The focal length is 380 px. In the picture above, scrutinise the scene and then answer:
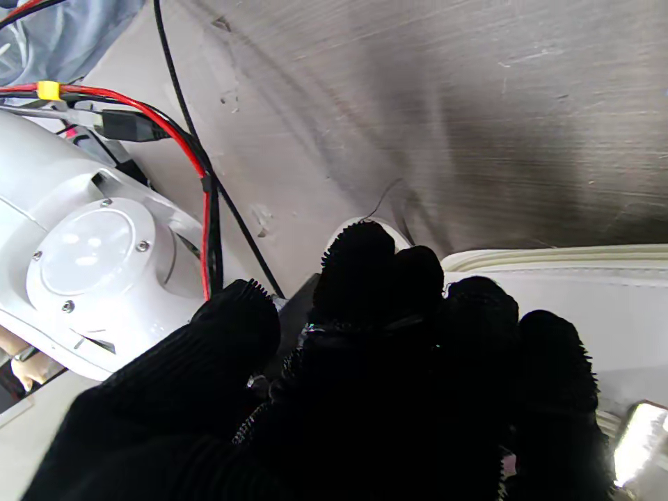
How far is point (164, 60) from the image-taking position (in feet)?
1.229

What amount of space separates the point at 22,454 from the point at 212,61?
33.95 inches

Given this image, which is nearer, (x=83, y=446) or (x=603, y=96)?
(x=83, y=446)

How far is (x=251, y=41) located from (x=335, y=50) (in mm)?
89

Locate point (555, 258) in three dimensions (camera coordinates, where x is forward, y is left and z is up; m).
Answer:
(0.190, -0.112, -0.004)

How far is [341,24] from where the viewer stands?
0.211m

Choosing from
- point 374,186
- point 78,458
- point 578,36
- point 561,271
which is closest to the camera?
point 78,458

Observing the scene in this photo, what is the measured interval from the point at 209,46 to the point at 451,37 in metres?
0.238

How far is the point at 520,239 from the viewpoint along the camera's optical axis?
209 millimetres

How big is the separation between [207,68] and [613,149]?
0.336 metres

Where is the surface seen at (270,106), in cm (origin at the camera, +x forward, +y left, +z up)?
(31.9, 5.2, 11.8)

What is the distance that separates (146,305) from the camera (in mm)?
203

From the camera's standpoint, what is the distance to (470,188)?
213 mm

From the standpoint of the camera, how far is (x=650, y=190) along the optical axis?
146mm

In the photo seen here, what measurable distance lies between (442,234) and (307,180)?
0.471 feet

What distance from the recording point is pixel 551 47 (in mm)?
143

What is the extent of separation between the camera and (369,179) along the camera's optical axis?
0.913ft

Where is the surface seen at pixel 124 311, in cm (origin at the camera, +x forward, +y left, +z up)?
(19.9, 10.9, -3.2)

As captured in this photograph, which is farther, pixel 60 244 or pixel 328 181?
pixel 328 181

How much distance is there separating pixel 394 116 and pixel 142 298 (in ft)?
0.566

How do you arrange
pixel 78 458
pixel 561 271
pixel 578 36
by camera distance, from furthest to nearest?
pixel 561 271, pixel 578 36, pixel 78 458

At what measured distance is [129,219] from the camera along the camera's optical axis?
0.712ft

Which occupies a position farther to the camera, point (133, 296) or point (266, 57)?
point (266, 57)
